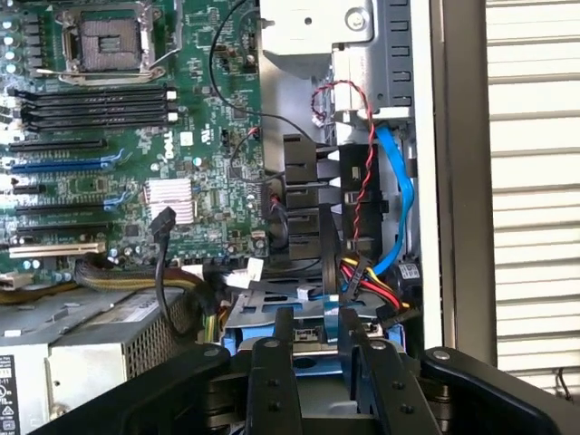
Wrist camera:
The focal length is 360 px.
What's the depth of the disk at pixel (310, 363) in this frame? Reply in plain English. I'd say 262 mm.
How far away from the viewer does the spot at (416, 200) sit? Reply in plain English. The depth is 213 mm.
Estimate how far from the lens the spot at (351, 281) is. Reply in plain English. Around 186 mm.
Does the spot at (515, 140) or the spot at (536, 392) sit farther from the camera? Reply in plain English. The spot at (515, 140) is the farther one.
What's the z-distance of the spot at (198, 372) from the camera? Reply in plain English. It's 91 mm away.
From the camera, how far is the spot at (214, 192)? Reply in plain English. The depth is 359 mm.
